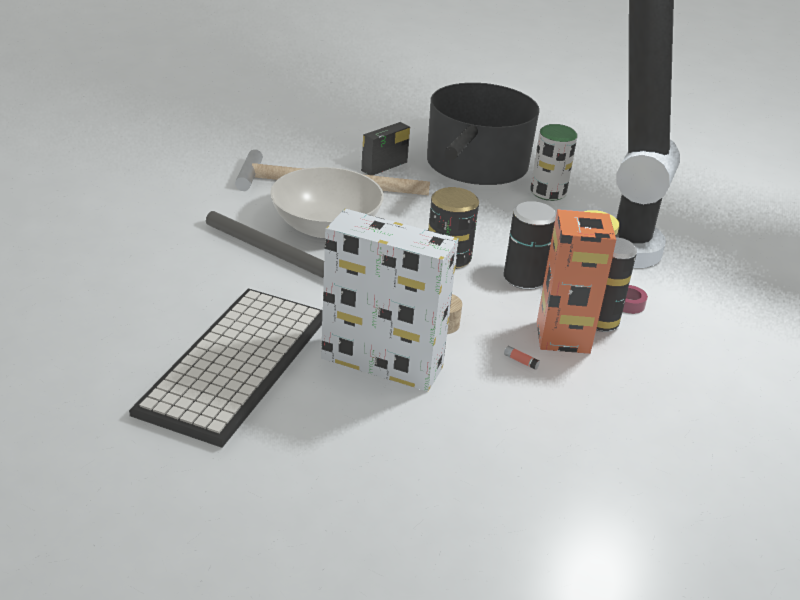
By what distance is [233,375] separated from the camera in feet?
4.233

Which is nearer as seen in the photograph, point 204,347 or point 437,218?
point 204,347

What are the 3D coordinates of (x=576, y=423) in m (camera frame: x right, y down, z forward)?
(0.227, 0.159, 1.284)

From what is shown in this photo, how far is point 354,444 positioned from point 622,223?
63.3cm

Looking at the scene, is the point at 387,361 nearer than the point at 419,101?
Yes

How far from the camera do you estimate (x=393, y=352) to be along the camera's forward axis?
130.1 cm

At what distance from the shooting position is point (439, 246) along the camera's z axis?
122.3 cm

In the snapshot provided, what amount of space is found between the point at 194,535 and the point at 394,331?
14.31 inches

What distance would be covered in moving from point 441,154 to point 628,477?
2.604 ft

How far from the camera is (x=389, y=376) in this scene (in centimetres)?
132.5

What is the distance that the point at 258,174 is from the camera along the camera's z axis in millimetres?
1751

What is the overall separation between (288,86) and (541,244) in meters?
0.853

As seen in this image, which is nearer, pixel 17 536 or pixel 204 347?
pixel 17 536

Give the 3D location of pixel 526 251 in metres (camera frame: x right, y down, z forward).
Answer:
(0.189, -0.073, 1.491)

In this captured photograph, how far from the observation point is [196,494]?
113.5 centimetres

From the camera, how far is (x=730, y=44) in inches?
99.60

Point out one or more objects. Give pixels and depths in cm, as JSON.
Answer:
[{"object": "can", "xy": [529, 244], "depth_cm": 148.4}, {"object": "box", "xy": [387, 298], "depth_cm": 125.9}]

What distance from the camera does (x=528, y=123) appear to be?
1.769m
